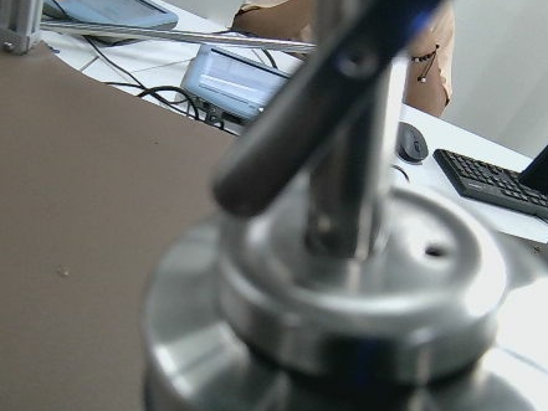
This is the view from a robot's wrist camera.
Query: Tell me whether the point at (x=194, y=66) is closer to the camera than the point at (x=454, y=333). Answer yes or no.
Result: no
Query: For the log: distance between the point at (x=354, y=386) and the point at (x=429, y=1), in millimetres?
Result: 65 millimeters
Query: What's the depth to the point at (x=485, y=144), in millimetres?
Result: 1260 millimeters
